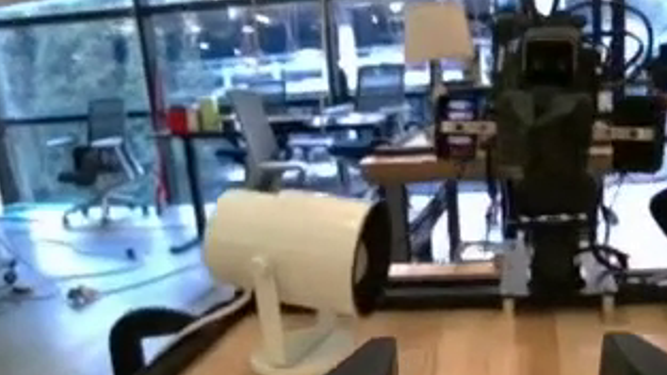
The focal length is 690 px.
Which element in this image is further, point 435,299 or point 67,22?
point 67,22

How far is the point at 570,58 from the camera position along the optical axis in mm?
558

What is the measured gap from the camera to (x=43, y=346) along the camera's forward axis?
10.896 ft

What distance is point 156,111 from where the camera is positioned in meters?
5.01

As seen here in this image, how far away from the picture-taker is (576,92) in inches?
21.65

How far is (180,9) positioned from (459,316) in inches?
177.29

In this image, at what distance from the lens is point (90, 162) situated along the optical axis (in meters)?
5.13

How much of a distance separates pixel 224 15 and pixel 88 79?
1.06 m

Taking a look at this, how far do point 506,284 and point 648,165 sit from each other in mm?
259

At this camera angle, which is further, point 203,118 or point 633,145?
point 203,118

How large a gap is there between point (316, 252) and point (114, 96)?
473.5 centimetres

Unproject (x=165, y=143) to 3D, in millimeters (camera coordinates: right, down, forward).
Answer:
(-1108, -282, 4940)

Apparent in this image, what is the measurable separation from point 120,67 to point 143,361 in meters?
4.58

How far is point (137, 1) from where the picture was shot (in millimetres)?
4947

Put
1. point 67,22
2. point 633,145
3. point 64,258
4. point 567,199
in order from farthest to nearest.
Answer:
point 67,22 > point 64,258 > point 567,199 > point 633,145

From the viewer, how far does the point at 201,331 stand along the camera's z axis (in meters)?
0.74

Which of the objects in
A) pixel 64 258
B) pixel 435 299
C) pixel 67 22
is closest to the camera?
pixel 435 299

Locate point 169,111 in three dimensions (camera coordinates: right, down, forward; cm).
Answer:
(-101.0, -46.6, 463.8)

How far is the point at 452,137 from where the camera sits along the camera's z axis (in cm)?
58.7

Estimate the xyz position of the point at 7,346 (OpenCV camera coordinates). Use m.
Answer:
(-1.482, 0.740, 3.384)

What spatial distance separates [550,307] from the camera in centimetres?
73.0

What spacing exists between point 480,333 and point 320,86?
406.9 centimetres

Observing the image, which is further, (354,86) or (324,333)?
(354,86)
